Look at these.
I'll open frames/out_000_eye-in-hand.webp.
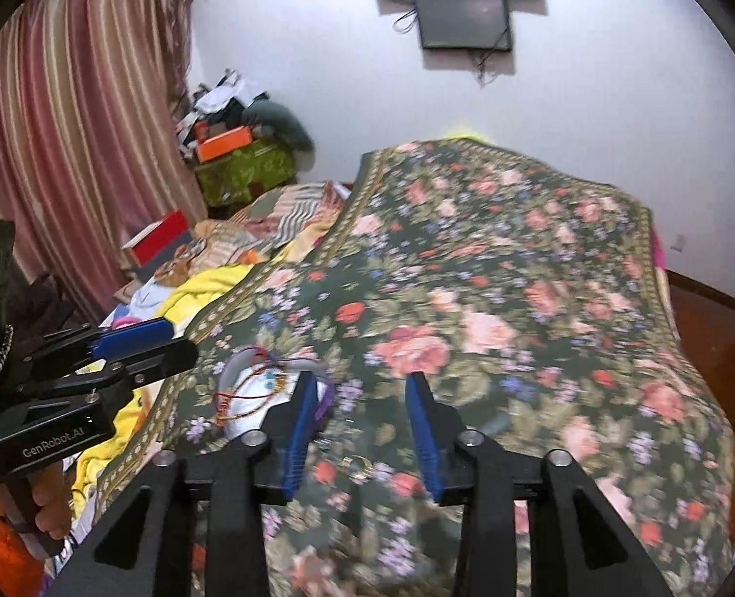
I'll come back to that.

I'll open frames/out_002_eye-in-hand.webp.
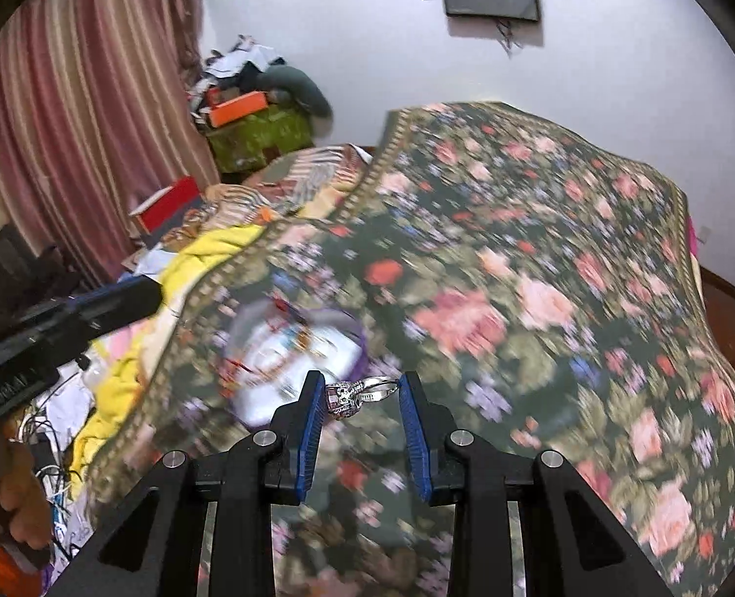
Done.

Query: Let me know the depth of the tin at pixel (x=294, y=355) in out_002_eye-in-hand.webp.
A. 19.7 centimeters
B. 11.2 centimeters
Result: A
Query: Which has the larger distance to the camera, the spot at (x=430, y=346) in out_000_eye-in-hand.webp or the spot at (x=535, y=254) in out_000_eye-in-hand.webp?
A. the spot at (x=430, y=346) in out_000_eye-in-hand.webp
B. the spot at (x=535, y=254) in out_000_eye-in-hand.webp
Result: B
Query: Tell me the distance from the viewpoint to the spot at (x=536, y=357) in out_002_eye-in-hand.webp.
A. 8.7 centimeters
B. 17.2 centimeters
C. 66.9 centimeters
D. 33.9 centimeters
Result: B
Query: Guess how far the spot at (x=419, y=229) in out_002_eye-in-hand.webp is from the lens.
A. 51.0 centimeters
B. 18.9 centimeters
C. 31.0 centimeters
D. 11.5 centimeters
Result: C
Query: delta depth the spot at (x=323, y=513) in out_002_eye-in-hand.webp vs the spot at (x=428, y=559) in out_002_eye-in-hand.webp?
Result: 2.3 centimeters.
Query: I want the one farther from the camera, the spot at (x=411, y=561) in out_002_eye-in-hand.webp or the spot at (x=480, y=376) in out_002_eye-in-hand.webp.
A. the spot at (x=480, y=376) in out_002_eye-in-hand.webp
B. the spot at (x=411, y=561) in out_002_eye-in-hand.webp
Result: A
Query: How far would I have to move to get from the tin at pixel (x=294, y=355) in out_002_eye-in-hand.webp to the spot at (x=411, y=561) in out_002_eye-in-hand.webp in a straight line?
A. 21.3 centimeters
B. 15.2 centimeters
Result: B
